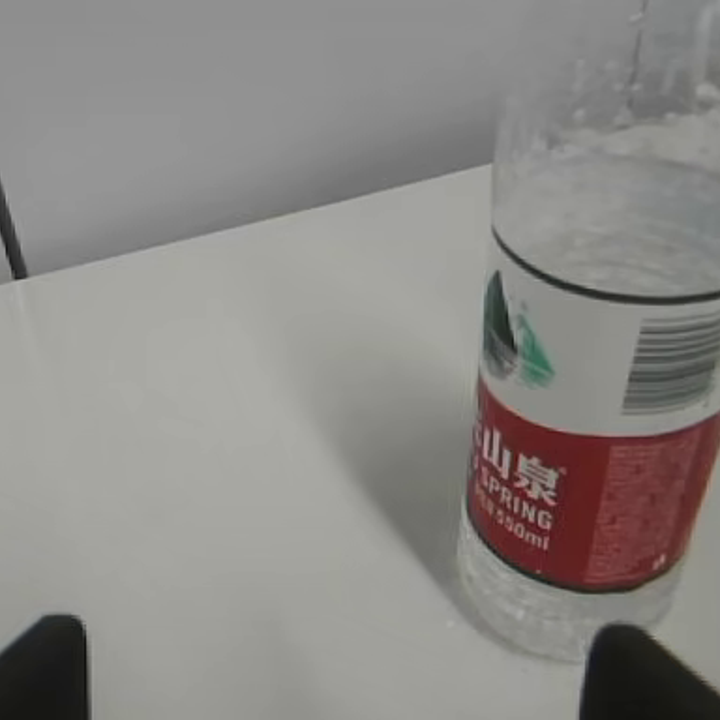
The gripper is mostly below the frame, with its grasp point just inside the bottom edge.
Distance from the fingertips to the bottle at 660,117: 12.0 cm.
